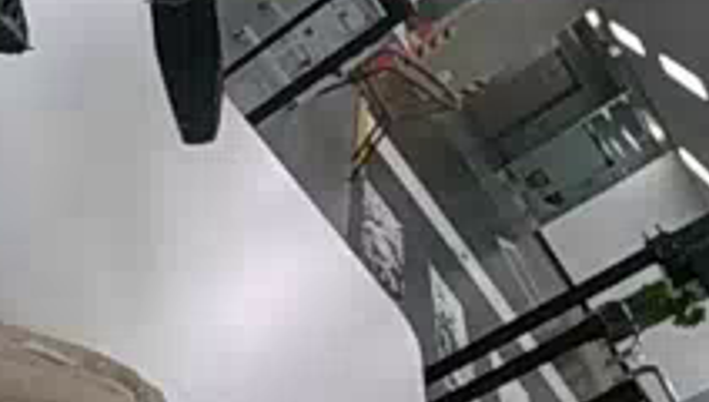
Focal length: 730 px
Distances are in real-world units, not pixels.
* **distance between pixel (302,269) and pixel (630,115):** 6.8 metres
* **which farther pixel (319,128) or pixel (530,209):** pixel (530,209)
* **pixel (242,269) distance to camera:** 0.5 metres
* **depth reading for pixel (630,115):** 6.8 metres
* **distant one of pixel (302,269), pixel (423,323):** pixel (423,323)
* **pixel (683,92) observed depth:** 6.7 metres
* **Euclidean pixel (242,269)–pixel (423,323):** 3.4 metres
